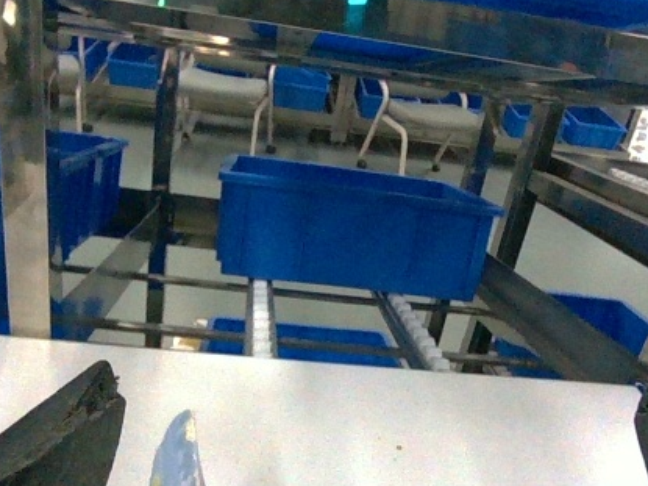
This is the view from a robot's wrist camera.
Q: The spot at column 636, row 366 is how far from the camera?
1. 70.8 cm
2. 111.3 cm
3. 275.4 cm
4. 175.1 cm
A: 1.
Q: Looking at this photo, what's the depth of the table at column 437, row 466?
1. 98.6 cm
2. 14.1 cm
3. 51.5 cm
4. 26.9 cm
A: 3.
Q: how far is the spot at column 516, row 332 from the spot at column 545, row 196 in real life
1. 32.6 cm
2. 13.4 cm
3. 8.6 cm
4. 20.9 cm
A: 1.
